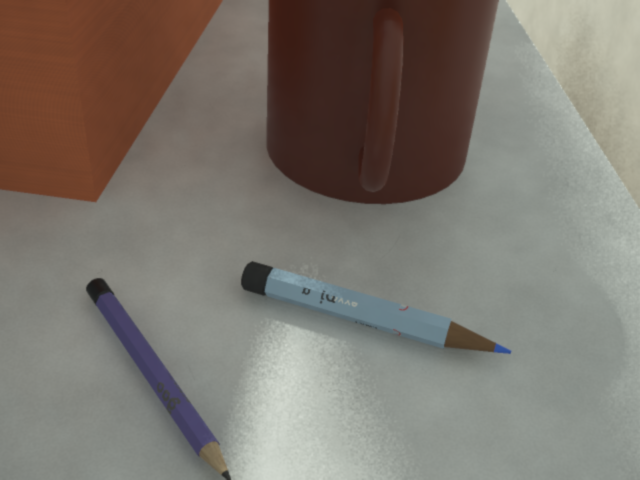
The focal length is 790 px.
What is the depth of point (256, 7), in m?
0.47
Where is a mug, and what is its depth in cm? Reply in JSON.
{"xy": [337, 93], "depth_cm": 29.1}
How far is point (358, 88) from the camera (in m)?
0.29
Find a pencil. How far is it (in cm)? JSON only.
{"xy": [363, 309], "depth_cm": 25.9}
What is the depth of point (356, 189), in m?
0.32
